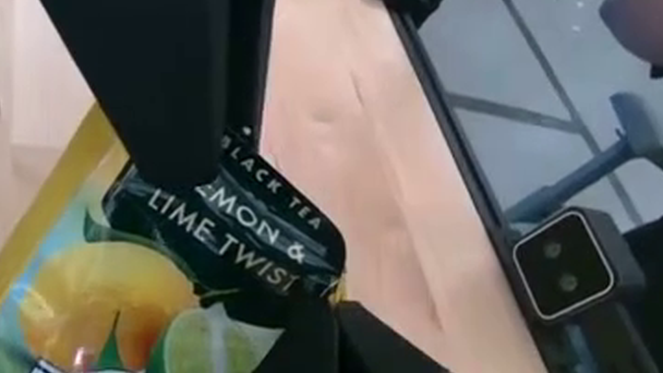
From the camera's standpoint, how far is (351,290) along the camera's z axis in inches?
10.46

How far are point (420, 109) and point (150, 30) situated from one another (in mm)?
305

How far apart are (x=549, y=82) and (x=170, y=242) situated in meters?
2.564

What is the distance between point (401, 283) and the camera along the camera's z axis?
0.284 metres

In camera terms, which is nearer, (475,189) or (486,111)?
(475,189)

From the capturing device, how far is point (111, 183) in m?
0.095

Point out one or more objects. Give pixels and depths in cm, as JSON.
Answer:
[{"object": "yellow-green lemon-and-lime tea sachet", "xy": [100, 342], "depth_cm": 9.7}]

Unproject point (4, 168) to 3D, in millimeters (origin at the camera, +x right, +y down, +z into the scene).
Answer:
(-123, -7, 215)

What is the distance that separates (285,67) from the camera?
1.109 feet

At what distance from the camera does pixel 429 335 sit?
0.273 metres

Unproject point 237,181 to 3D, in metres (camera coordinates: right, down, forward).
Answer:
(-0.016, -0.001, 0.100)

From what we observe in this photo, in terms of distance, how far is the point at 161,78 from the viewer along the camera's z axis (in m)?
0.089

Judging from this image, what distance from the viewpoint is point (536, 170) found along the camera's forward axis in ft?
6.481

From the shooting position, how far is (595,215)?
300mm

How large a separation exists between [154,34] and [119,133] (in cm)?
1.6

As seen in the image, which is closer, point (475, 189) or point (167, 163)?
point (167, 163)

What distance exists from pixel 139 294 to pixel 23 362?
2.3cm

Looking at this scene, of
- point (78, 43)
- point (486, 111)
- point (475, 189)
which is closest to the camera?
point (78, 43)
